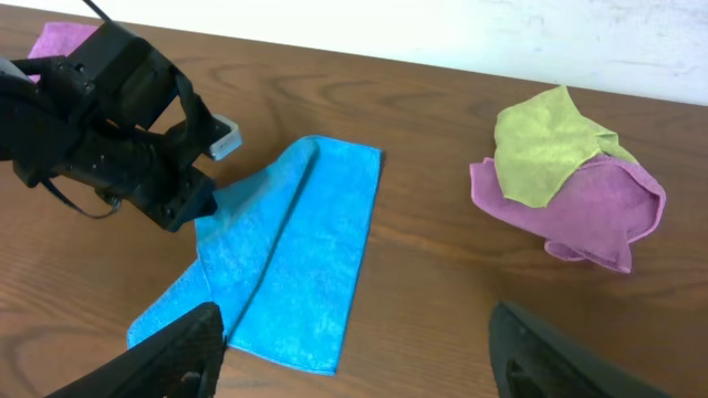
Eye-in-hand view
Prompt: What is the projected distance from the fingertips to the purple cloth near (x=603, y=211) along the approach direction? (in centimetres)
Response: 28.6cm

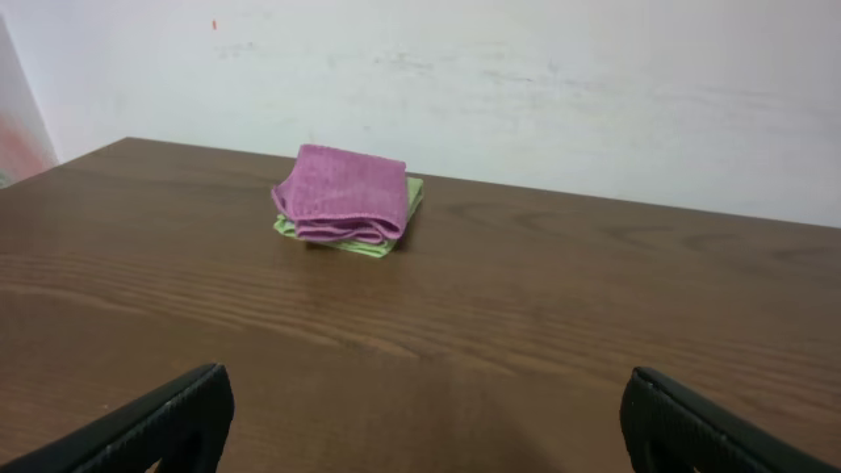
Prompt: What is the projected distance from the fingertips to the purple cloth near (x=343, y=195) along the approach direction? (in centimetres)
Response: 32.8cm

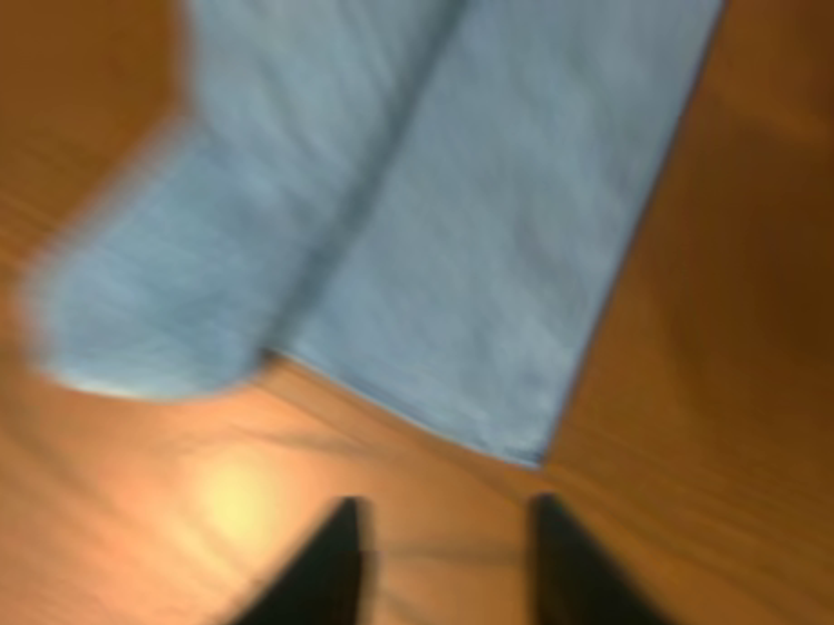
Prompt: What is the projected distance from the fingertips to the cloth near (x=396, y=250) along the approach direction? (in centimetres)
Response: 16.2cm

